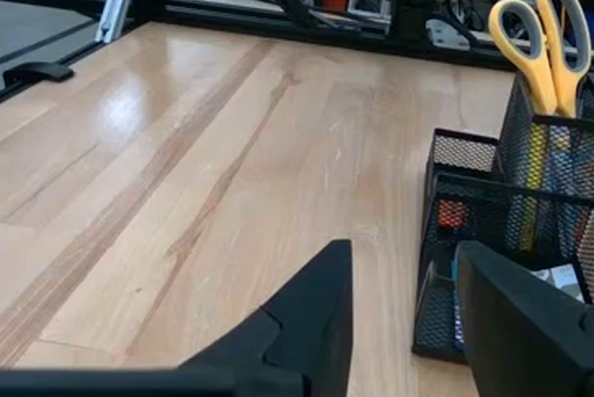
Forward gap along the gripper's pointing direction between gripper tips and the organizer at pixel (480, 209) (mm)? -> 209 mm
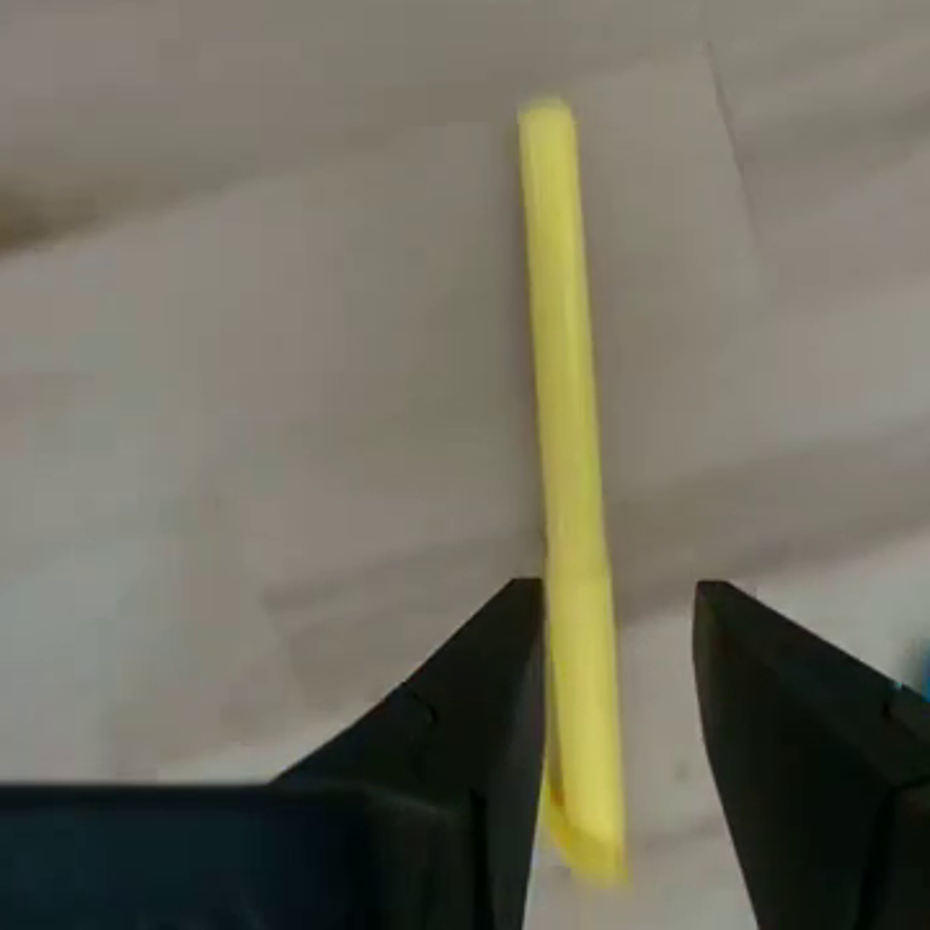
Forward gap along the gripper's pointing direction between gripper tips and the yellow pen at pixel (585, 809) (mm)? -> 23 mm
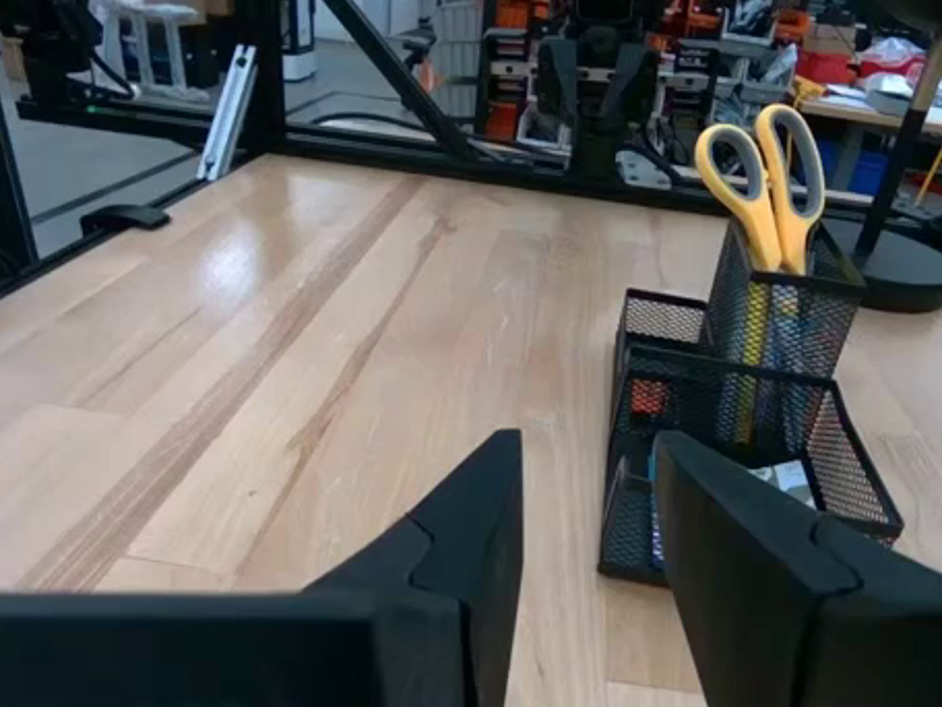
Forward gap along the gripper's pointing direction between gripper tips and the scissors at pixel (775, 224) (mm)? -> 223 mm
